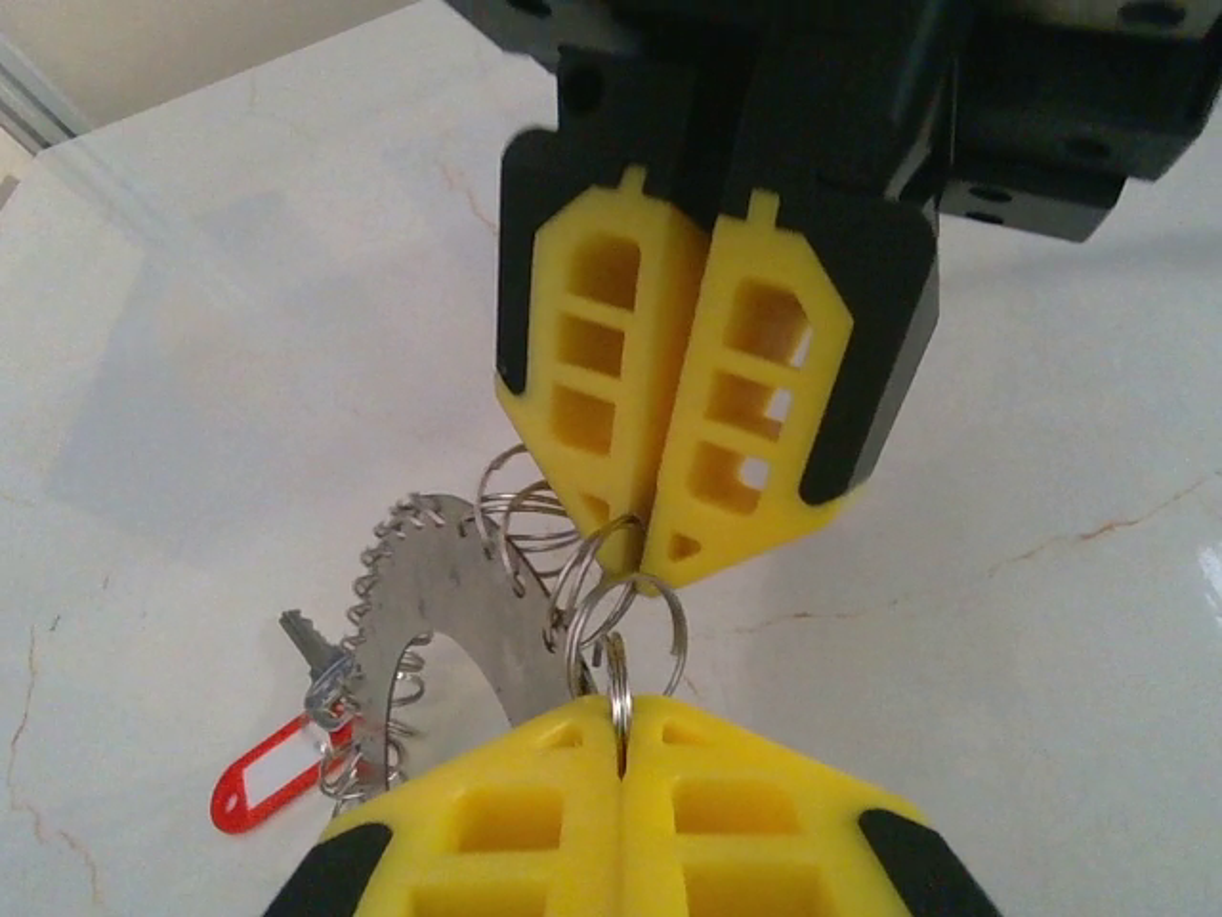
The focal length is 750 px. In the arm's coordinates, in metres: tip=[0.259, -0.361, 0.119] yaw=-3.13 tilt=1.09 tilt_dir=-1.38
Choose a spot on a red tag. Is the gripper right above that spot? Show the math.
Red tag: pixel (277, 768)
Going straight down, the gripper lands at: (772, 845)
Gap right in the picture ~ -0.146 m
Gap up in the picture ~ 0.028 m
Picture right, in the arm's axes = (cos(yaw), sin(yaw)) = (cos(-3.13), sin(-3.13)) = (-1.000, -0.012)
Picture up, in the arm's axes = (-sin(yaw), cos(yaw)) = (0.012, -1.000)
Move = gap right * picture right + gap up * picture up = -0.146 * (-1.000, -0.012) + 0.028 * (0.012, -1.000) = (0.146, -0.026) m
Goal = tip + move = (0.259, -0.361) + (0.146, -0.026) = (0.405, -0.387) m
Length of the move = sqrt(0.146**2 + (-0.026)**2) = 0.148 m
Lined up (within 0.02 m)? 0.148 >= 0.02, so no
